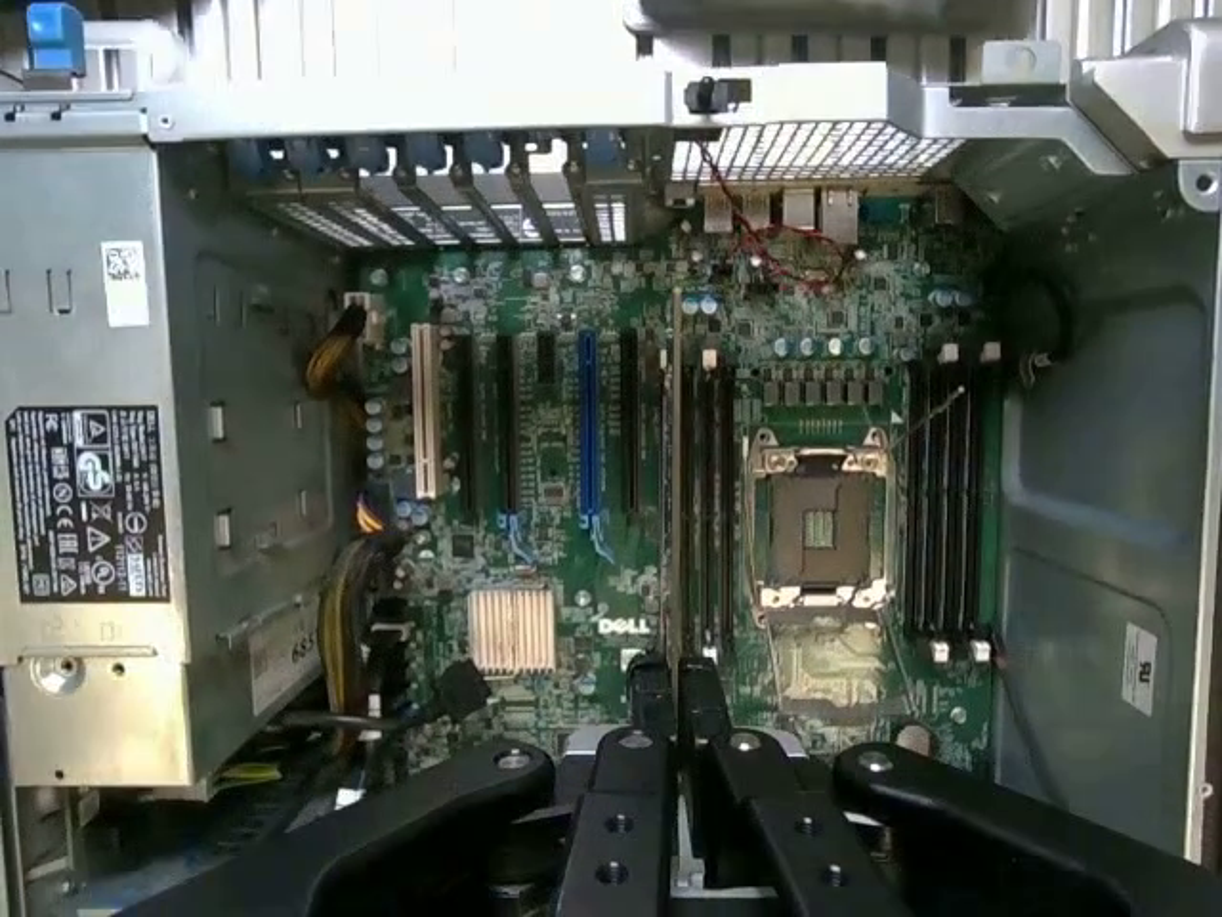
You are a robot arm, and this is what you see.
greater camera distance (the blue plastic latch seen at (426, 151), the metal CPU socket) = The metal CPU socket
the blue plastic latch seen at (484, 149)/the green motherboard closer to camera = The blue plastic latch
